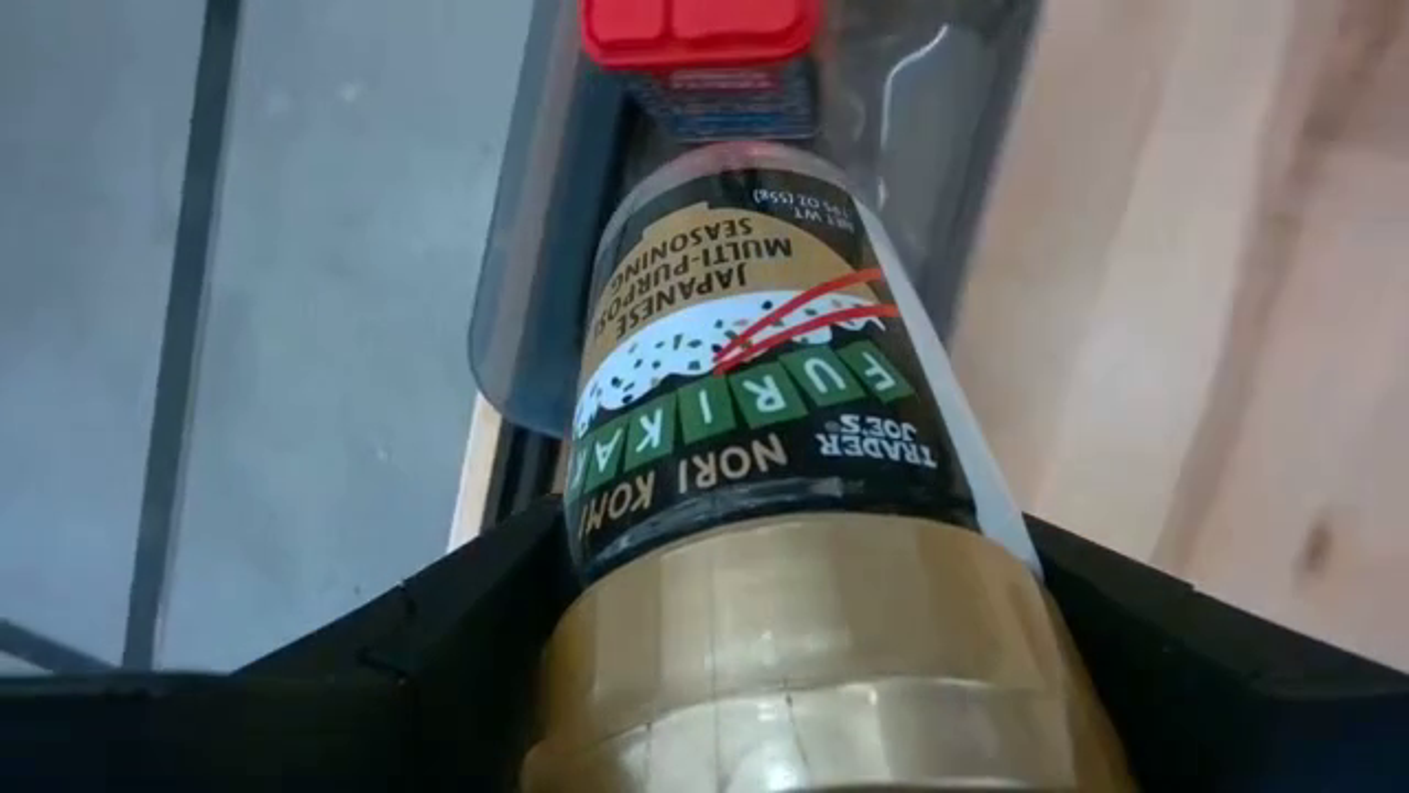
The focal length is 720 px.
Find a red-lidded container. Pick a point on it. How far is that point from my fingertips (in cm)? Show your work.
Where the fingertips would meet: at (777, 528), depth ~ 11.0 cm
Red-lidded container: at (712, 56), depth ~ 19.1 cm
Forward = object depth - fingertip depth = 19.1 - 11.0 = 8.1 cm
Right of the fingertips ~ -1.0 cm
Down from the fingertips ~ -11.3 cm
Straight-line distance = sqrt(forward**2 + right**2 + down**2) = sqrt(8.1**2 + (-1.0)**2 + (-11.3)**2) = 13.9 cm
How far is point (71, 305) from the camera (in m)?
1.440
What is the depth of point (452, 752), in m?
0.067
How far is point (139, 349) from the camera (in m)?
1.414
